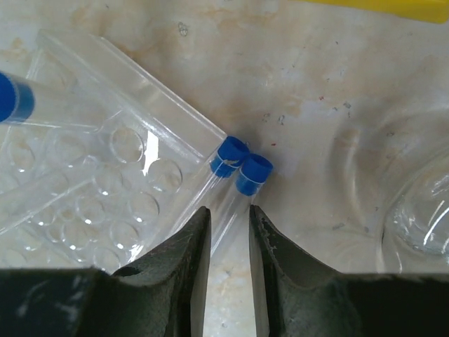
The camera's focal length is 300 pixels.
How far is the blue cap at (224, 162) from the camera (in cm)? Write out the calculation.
Real span ≈ 1.9 cm
Edge pixels: (216, 175), (240, 141)
Span in the image = sqrt((240 - 216)^2 + (175 - 141)^2) = 42 px
Depth = focal length * real span / span in the image = 300 * 1.9 / 42 = 13.6 cm
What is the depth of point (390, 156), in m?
0.13
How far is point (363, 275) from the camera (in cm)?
3.5
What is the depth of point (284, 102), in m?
0.13
